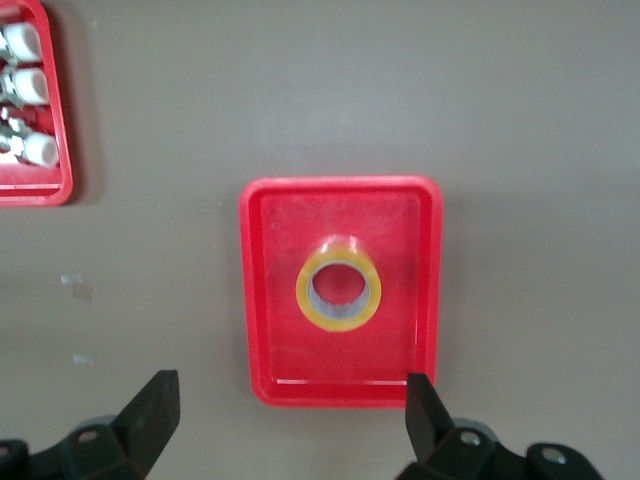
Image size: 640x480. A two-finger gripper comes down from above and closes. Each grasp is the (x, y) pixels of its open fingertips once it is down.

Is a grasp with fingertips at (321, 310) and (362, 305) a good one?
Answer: No

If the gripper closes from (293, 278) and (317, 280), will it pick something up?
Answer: Yes

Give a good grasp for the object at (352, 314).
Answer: [[357, 285], [386, 286]]

